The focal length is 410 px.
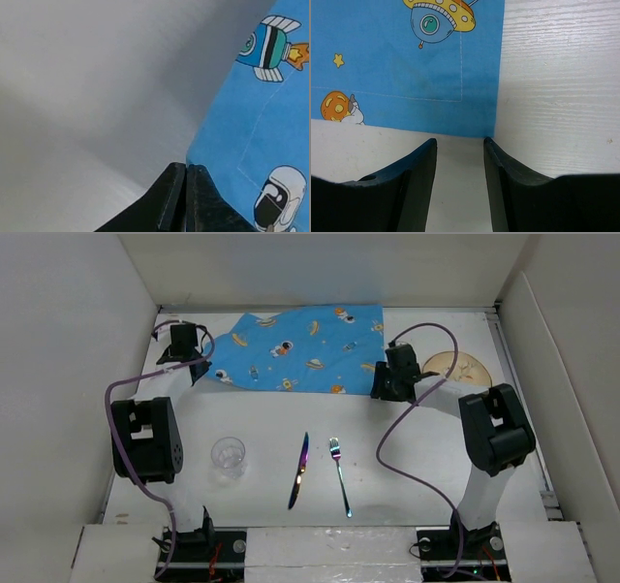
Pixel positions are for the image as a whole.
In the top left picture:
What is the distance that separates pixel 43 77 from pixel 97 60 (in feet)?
0.092

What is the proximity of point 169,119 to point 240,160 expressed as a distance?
0.185 ft

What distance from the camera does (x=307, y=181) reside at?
0.175 m

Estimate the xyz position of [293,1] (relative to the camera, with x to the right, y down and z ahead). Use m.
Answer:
(0.065, -0.054, 0.186)

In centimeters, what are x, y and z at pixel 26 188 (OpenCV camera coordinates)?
(-6.4, 3.7, 21.5)

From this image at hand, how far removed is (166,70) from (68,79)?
5.0 centimetres

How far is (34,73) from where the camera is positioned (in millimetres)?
211

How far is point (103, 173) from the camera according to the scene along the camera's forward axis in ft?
0.717

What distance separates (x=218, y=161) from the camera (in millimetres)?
178

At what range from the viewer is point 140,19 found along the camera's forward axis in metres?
0.215

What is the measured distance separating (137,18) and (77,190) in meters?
0.095

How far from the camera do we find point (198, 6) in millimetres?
218

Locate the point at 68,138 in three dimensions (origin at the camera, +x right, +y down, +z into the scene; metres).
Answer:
(-0.044, 0.012, 0.215)

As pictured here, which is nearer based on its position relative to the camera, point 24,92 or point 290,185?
point 290,185

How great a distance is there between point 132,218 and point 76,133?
5.06 inches

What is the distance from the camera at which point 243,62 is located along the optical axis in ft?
0.602

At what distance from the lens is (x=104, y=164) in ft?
0.716

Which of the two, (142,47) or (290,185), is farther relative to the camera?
(142,47)

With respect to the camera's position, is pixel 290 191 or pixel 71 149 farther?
pixel 71 149

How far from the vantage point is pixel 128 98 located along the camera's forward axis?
21.7 centimetres
